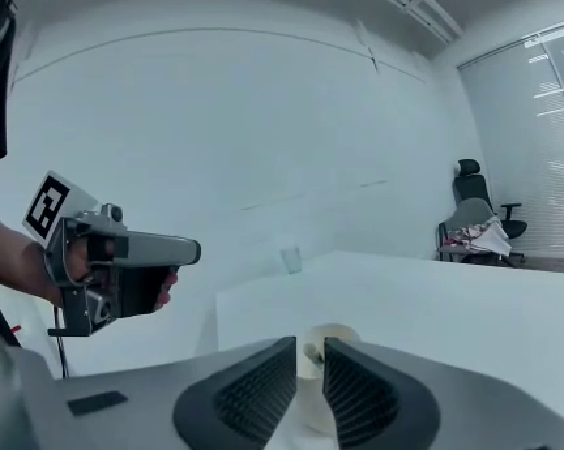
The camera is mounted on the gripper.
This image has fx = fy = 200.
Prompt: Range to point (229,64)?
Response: 87.6 centimeters

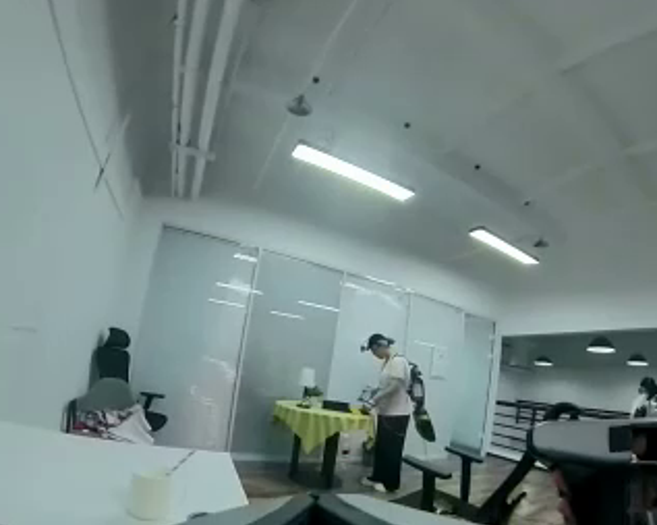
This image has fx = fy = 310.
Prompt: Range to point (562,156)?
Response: 304.4 centimeters

